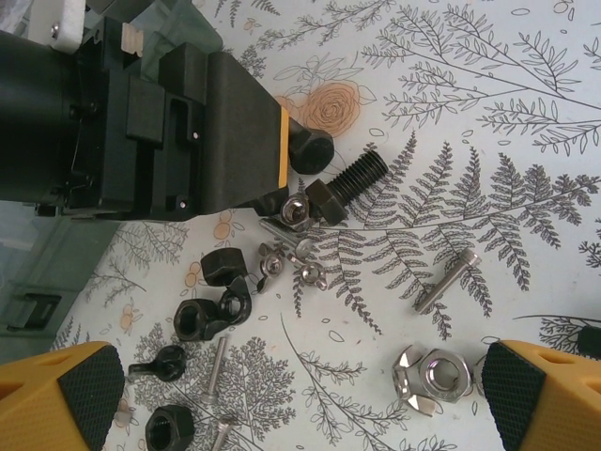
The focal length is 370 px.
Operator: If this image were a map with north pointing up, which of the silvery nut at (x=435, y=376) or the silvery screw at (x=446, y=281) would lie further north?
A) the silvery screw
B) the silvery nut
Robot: A) the silvery screw
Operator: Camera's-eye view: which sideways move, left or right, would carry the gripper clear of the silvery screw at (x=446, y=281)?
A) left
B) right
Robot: A) left
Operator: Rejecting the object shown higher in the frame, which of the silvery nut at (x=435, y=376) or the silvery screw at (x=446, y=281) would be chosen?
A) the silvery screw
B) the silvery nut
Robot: B) the silvery nut
